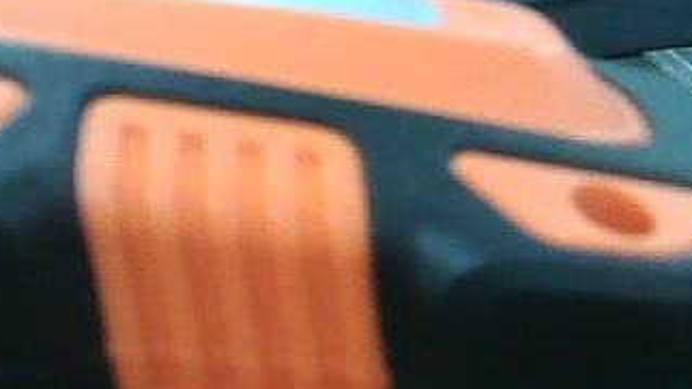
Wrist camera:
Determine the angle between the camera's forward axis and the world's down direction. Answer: approximately 68°
